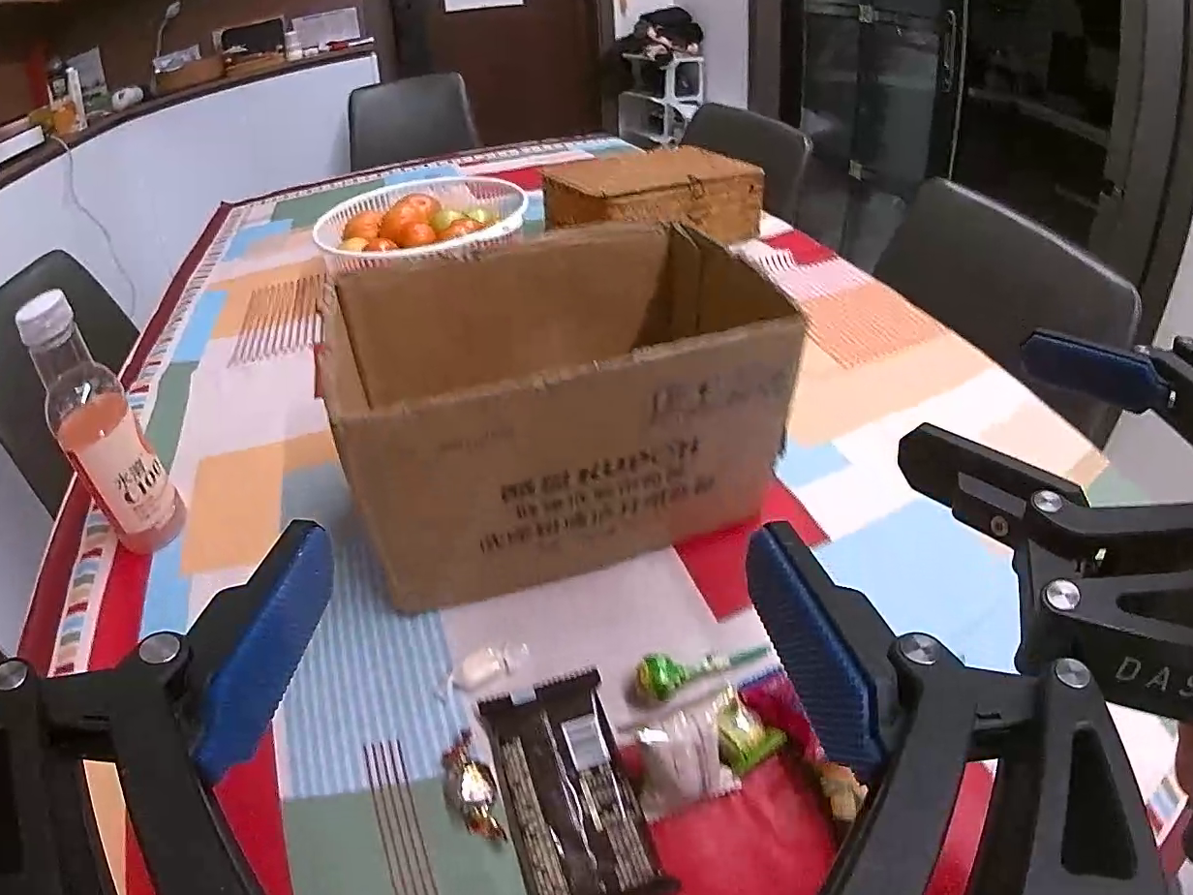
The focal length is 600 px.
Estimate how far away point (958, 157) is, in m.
1.24
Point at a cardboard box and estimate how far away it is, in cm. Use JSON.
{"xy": [570, 402], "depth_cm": 25.9}
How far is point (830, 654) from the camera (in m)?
0.07
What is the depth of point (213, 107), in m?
1.67
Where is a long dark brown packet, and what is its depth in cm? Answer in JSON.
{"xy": [575, 817], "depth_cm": 20.9}
